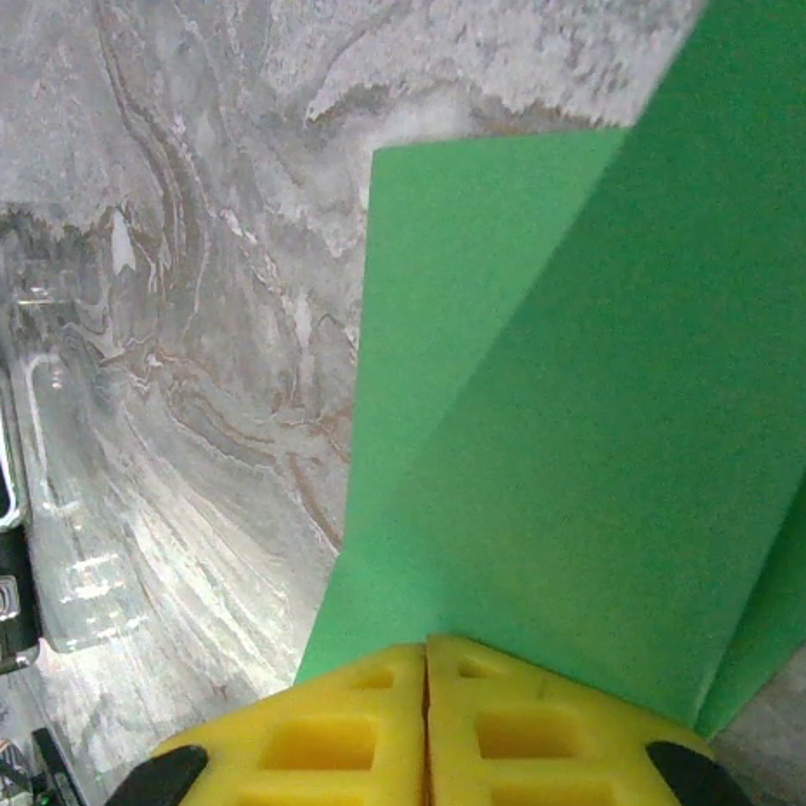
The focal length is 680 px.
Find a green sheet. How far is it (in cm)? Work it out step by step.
Pixel: (604, 380)
Edges: (593, 683), (684, 48)
Span in the image = sqrt((684 - 593)^2 + (683 - 48)^2) = 641 px
Physical span: about 6.4 cm
Distance = focal length * physical span / span in the image = 680 * 6.4 / 641 = 6.8 cm
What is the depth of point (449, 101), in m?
0.083
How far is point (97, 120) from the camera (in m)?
0.195
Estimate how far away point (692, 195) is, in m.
0.057
